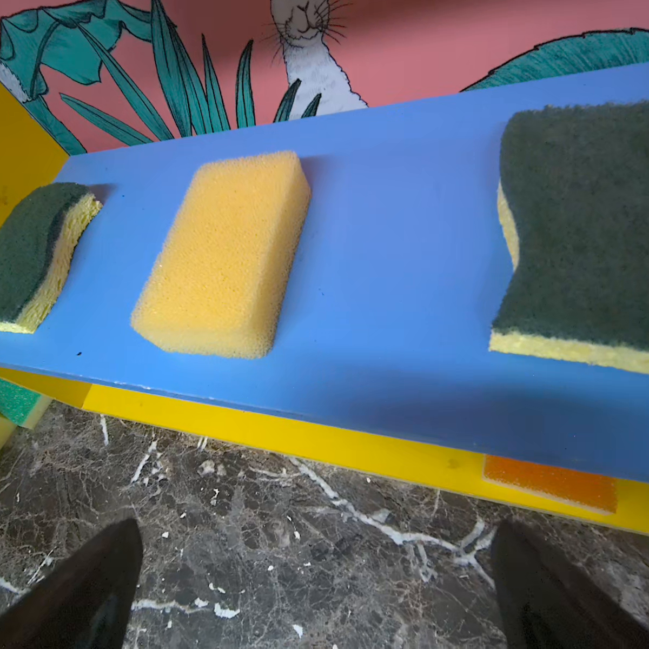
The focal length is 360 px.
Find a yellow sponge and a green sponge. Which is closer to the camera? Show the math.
Yellow sponge: pixel (214, 289), depth: about 17.7 cm
Green sponge: pixel (633, 287), depth: about 12.2 cm
Compare the depths: 12.2 < 17.7
Closer: green sponge
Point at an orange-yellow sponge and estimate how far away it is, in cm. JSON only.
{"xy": [564, 485], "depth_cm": 21.5}
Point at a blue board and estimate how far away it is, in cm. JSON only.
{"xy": [380, 361], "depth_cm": 16.2}
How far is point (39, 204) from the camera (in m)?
0.275
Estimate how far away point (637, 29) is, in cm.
31.7
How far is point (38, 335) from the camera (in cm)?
24.9
